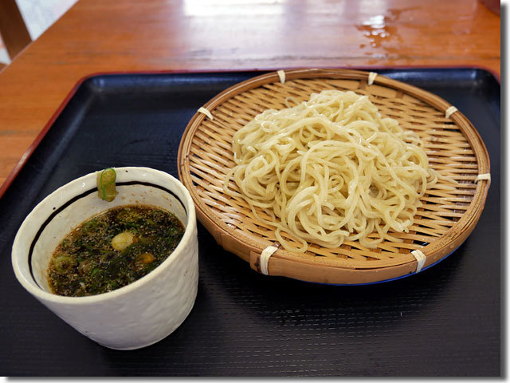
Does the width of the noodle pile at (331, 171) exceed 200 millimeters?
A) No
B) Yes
A
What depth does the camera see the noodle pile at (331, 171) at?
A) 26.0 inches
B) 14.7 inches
B
